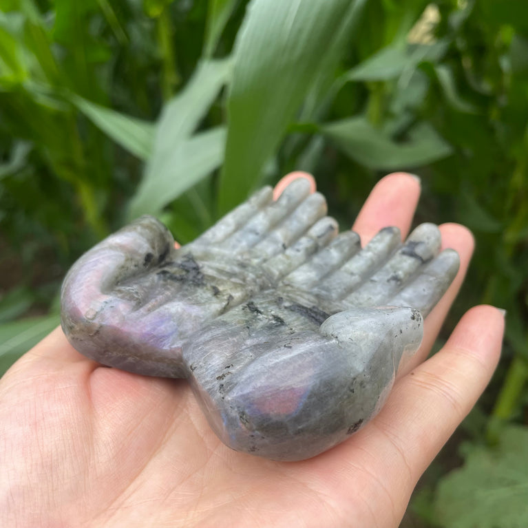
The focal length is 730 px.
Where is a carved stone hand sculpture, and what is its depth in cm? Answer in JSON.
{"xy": [262, 316], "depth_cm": 18.3}
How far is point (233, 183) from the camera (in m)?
0.224
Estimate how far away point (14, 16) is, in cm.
23.8
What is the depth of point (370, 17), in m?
0.265
